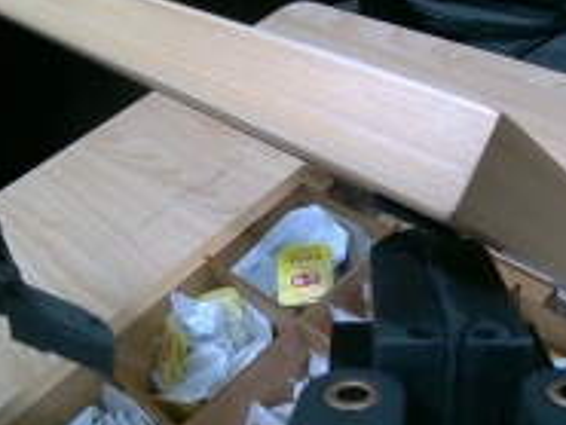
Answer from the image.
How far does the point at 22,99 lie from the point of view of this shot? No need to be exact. Estimated at 113 cm.
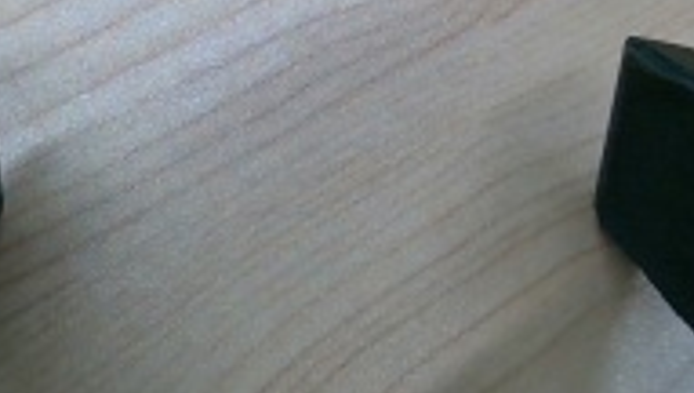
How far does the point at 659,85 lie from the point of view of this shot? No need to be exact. Estimated at 8 cm.
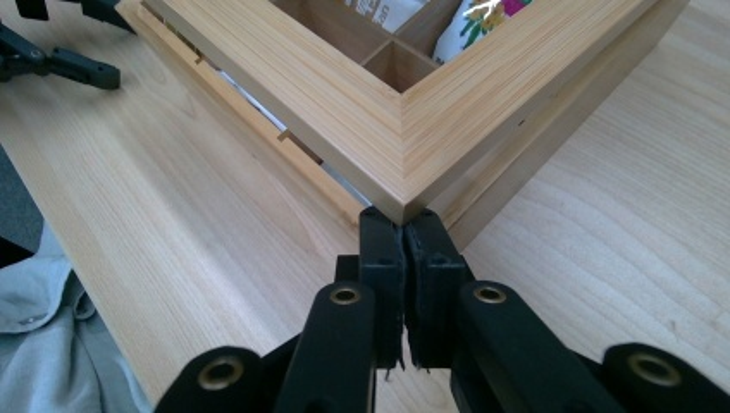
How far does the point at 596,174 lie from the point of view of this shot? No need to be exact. Estimated at 21 cm.
